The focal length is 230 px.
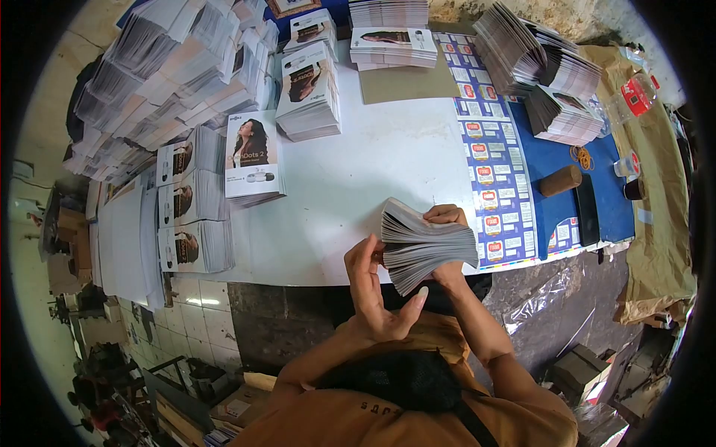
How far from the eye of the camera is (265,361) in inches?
47.06

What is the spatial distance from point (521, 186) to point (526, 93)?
0.223 meters

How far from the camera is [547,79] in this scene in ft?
0.945

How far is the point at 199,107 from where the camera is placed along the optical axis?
0.318m

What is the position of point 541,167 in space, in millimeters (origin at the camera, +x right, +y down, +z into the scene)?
(392, -118, 358)

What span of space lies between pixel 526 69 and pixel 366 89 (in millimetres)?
362

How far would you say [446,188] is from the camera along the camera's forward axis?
15.39 inches

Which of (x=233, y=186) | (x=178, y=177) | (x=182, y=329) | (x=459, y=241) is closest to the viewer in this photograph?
(x=459, y=241)

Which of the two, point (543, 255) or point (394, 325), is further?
point (543, 255)

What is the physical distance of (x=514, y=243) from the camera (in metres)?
0.363

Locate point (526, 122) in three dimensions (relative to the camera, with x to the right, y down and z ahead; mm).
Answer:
(378, -223, 370)

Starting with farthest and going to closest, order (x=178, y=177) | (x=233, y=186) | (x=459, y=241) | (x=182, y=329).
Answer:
(x=182, y=329) > (x=178, y=177) > (x=233, y=186) > (x=459, y=241)

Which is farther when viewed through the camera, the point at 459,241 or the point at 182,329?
the point at 182,329

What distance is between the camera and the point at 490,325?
1.059 ft

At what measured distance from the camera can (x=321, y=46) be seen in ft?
1.127

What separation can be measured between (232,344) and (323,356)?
1.382m

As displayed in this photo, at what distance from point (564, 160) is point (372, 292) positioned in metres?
0.524

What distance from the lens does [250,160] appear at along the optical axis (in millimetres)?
367

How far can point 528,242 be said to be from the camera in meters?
0.358

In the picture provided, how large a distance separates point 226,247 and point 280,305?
3.061 ft

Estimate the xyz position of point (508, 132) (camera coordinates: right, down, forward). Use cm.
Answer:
(32.0, -19.2, 37.8)

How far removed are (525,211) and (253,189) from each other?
510 mm

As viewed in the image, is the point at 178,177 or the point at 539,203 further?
the point at 178,177
